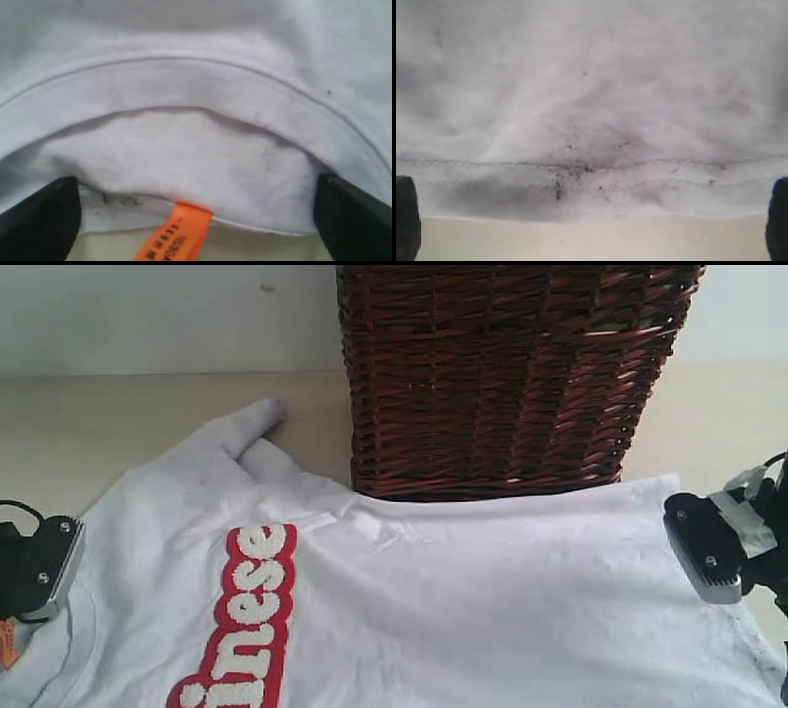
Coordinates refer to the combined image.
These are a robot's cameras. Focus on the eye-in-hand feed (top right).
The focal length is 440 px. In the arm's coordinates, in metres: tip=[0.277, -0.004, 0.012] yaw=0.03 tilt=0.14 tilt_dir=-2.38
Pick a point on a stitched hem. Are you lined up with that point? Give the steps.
Stitched hem: pixel (594, 171)
Where the gripper would land: (597, 157)
Gap right in the picture ≈ -0.001 m
Gap up in the picture ≈ -0.005 m
Picture right, in the arm's axes = (cos(yaw), sin(yaw)) = (cos(0.03), sin(0.03)) = (1.000, 0.030)
Picture up, in the arm's axes = (-sin(yaw), cos(yaw)) = (-0.030, 1.000)
Move = gap right * picture right + gap up * picture up = -0.001 * (1.000, 0.030) + (-0.005) * (-0.030, 1.000) = (-0.001, -0.005) m
Goal = tip + move = (0.277, -0.004) + (-0.001, -0.005) = (0.276, -0.009) m
Distance to move = sqrt((-0.001)^2 + (-0.005)^2) = 0.005 m
Lined up (within 0.02 m)? 0.005 < 0.02, so yes
